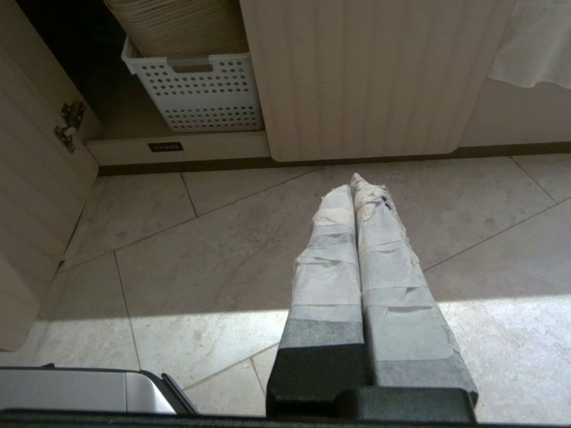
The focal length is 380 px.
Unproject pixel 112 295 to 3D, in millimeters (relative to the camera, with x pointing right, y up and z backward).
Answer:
(-341, -162, -802)

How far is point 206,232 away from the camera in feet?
2.807

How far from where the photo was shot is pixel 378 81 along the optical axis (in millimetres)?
679

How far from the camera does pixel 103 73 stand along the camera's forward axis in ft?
3.491

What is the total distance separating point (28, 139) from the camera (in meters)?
0.726

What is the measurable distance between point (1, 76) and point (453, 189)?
877 millimetres

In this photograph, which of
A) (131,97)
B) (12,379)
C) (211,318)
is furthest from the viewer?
(131,97)

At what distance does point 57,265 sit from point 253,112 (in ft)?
1.636

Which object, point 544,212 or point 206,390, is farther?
point 544,212

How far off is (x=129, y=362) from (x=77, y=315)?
15.4 cm

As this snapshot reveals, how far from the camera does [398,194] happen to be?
86.1 cm

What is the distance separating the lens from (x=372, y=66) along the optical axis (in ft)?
2.138

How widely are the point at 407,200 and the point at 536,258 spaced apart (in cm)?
28.6

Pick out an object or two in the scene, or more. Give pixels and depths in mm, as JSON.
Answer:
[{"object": "cabinet", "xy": [369, 77], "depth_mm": 672}, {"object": "hinge", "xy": [69, 124], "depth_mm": 824}]

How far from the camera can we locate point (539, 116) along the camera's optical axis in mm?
751

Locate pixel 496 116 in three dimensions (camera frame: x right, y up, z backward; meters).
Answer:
(0.437, 0.202, -0.754)

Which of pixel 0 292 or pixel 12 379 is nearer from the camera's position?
pixel 12 379

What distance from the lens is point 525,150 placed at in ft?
2.797
